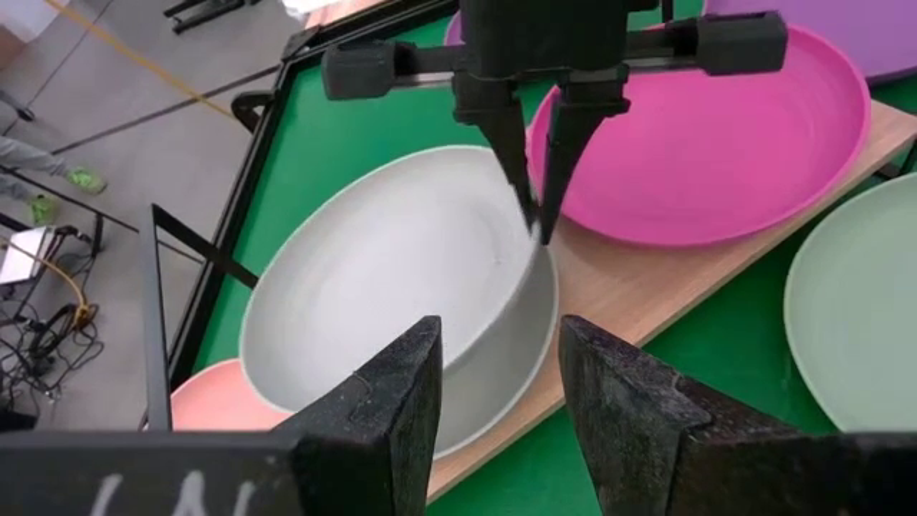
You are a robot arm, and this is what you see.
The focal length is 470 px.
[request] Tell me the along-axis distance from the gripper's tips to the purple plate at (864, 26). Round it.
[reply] The purple plate at (864, 26) is 12 in ahead.
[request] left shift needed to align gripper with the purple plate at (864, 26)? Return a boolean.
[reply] False
